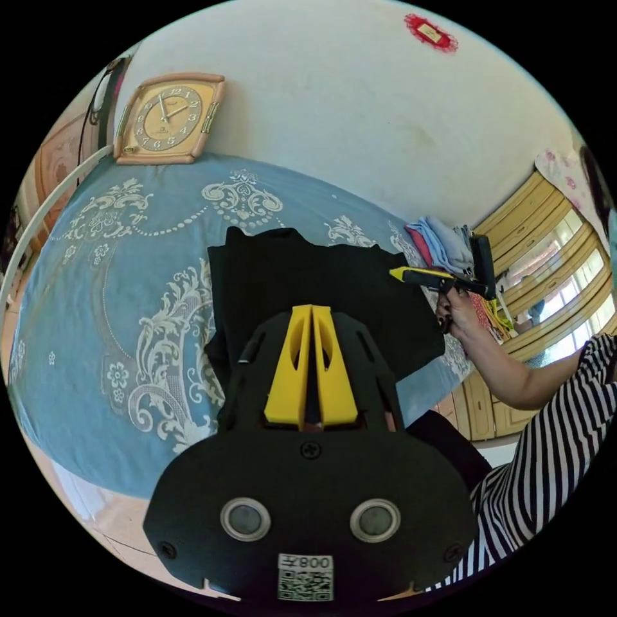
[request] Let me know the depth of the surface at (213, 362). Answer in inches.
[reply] 9.1
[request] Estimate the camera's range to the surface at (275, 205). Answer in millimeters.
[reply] 505
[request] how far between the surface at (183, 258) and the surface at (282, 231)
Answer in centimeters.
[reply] 22.5
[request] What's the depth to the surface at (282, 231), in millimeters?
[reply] 386
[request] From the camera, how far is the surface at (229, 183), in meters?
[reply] 0.465
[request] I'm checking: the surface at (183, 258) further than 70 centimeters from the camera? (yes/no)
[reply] No
